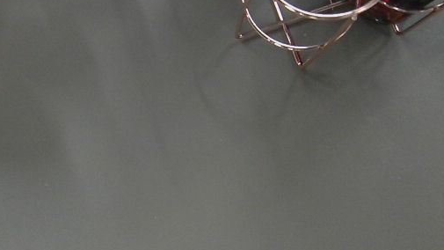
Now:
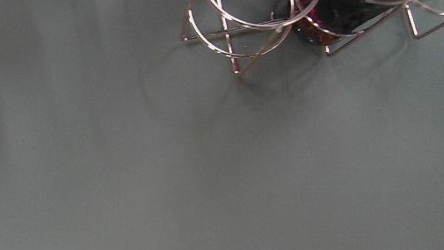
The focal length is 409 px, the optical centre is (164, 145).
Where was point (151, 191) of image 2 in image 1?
[222, 199]
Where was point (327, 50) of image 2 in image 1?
[397, 28]
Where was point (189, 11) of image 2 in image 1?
[246, 8]
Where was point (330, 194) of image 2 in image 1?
[417, 184]
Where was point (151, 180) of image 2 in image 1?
[221, 187]
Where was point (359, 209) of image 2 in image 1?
out of view
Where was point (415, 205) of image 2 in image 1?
out of view
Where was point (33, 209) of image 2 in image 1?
[104, 229]
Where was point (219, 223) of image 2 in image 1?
[298, 226]
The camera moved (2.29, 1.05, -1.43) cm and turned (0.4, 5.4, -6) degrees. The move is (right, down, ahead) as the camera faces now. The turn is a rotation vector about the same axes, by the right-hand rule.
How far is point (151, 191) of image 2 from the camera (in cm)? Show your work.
Same point in image 1: (222, 199)
Lens distortion: small
Without the rotation = (222, 199) rotated by (-0.4, -5.4, 6) degrees = (177, 205)
Parallax in x = 177 - 151 = 26 px
Pixels from centre = 177 - 164 = 13 px
Depth = (focal length * move right - pixels from centre * move ahead) / parallax = (409 * 2.29 - 13 * (-1.43)) / 26 = (936.61 - (-18.59)) / 26 = 955.2 / 26 = 36.7 cm
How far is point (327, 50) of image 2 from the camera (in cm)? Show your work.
Same point in image 1: (397, 28)
Lens distortion: small
Without the rotation = (397, 28) rotated by (-0.4, -5.4, 6) degrees = (358, 58)
Parallax in x = 358 - 327 = 31 px
Pixels from centre = 358 - 164 = 194 px
Depth = (focal length * move right - pixels from centre * move ahead) / parallax = (409 * 2.29 - 194 * (-1.43)) / 31 = (936.61 - (-277.42)) / 31 = 1214.03 / 31 = 39.2 cm
